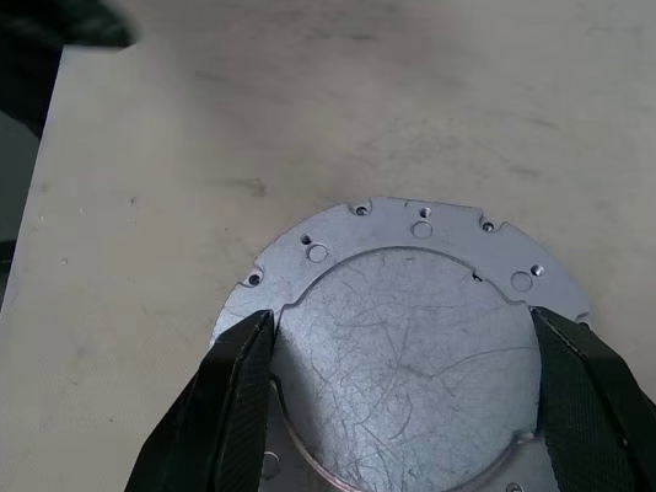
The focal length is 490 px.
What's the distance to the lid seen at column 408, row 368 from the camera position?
9.7cm

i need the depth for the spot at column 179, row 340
16.1cm

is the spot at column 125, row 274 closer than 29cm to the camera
yes

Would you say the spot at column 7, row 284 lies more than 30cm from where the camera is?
no

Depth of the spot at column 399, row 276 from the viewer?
10.7cm

